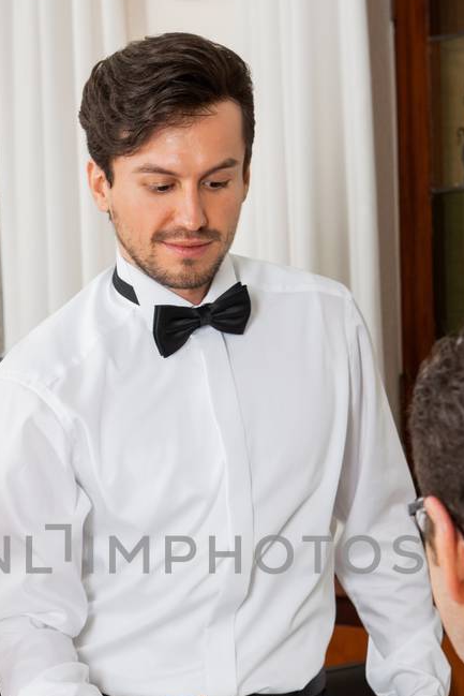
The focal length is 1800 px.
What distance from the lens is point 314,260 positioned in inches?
153

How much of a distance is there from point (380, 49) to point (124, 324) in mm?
1705

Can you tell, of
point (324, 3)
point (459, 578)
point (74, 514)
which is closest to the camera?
point (459, 578)

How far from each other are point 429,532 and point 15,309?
348cm

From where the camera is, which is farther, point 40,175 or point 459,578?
point 40,175

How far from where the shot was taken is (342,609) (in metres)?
3.88

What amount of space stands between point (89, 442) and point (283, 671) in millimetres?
392

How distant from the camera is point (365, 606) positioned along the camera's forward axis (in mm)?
2458

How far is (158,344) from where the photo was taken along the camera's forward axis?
239 cm

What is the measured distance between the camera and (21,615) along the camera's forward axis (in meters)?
2.23

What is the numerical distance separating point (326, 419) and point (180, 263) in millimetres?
306

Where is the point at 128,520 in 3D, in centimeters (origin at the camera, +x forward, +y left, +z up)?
(233, 13, -22)

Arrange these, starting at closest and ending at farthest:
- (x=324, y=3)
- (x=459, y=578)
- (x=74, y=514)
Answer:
(x=459, y=578)
(x=74, y=514)
(x=324, y=3)

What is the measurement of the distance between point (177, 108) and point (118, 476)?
0.47 metres

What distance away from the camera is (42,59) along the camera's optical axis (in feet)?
14.8

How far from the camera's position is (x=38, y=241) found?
14.8 ft

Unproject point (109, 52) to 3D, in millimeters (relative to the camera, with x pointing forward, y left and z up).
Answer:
(4463, 297, 712)

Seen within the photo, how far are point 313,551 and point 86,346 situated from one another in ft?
1.33

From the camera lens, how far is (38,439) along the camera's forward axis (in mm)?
2330

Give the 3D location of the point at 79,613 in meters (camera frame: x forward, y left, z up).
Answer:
(2.29, 0.20, -0.34)

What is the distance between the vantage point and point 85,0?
14.6 feet

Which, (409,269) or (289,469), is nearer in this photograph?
(289,469)
